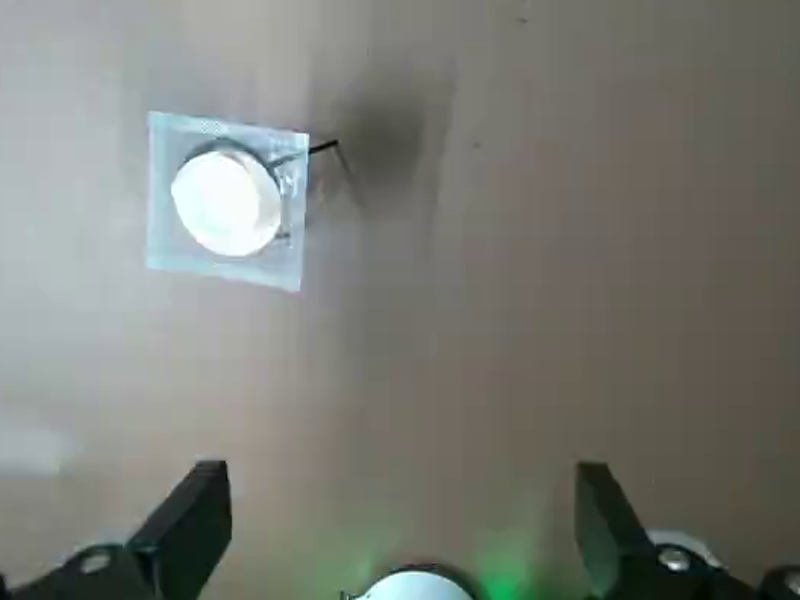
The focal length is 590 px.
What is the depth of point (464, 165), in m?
0.566
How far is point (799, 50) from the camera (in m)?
0.521
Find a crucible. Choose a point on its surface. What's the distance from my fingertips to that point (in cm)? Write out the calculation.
Where the fingertips would meet: at (407, 468), depth: about 15.6 cm
Crucible: at (228, 200), depth: about 44.8 cm
Ahead = object depth - fingertip depth = 44.8 - 15.6 = 29.2 cm
Right of the fingertips: about -15.4 cm
Down from the fingertips: about -10.2 cm
Straight-line distance = sqrt(ahead^2 + right^2 + down^2) = sqrt(29.2^2 + (-15.4)^2 + (-10.2)^2) = 34.6 cm
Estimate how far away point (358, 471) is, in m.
0.667
